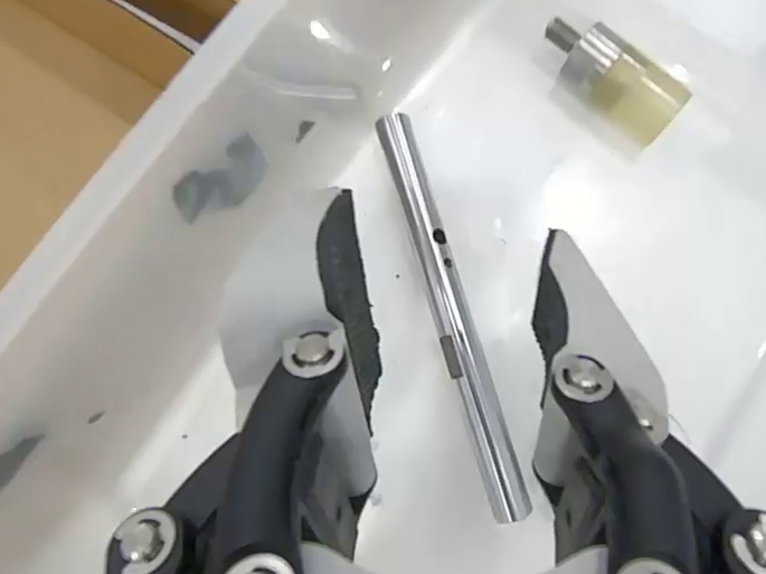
Measured along its longest side, the short cylinder near (623, 83) is about 60 mm.
distance from the short cylinder near (623, 83) to the polished steel rod near (450, 317) is roughly 110 mm
The width of the short cylinder near (623, 83) is 27 mm.
The range from the camera to the polished steel rod near (450, 317) is 197 mm.
